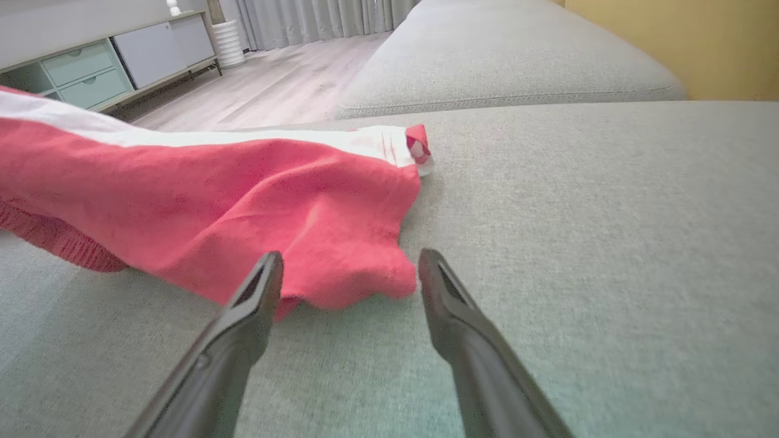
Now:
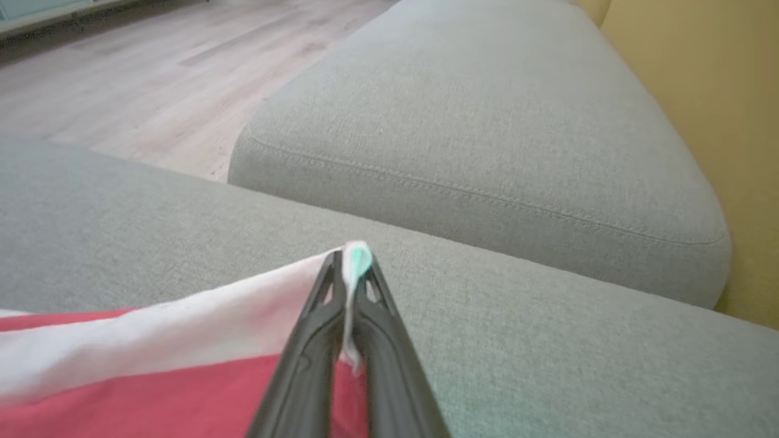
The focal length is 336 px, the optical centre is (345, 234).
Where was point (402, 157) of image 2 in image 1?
[453, 90]
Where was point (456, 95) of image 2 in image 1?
[474, 53]
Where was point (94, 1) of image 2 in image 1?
[135, 90]
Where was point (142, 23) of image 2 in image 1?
[175, 102]
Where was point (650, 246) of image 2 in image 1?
[627, 97]
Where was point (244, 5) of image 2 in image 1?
[253, 71]
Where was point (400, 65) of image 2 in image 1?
[428, 50]
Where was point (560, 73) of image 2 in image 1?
[540, 30]
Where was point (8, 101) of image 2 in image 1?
hidden
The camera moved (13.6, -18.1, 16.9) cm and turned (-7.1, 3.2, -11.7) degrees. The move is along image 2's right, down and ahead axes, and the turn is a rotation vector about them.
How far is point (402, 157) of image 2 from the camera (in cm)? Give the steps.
Same point in image 1: (453, 90)
Lens distortion: small
With the camera's turn undone = (453, 90) rotated by (7.1, -3.2, 11.7) degrees = (471, 66)
Shift in y = 66 - 157 = -91 px
Pixels from centre = 66 - 234 = -168 px
Depth = (focal length * move down - pixels from centre * move ahead) / shift = (336 * (-18.1) - (-168) * 16.9) / (-91) = (-6081.6 - (-2839.2)) / (-91) = -3242.4 / (-91) = 35.6 cm
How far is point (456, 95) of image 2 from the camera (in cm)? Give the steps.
Same point in image 1: (474, 53)
Lens distortion: small
With the camera's turn undone = (474, 53) rotated by (7.1, -3.2, 11.7) degrees = (501, 31)
Shift in y = 31 - 95 = -64 px
Pixels from centre = 31 - 234 = -203 px
Depth = (focal length * move down - pixels from centre * move ahead) / shift = (336 * (-18.1) - (-203) * 16.9) / (-64) = (-6081.6 - (-3430.7)) / (-64) = -2650.9 / (-64) = 41.4 cm
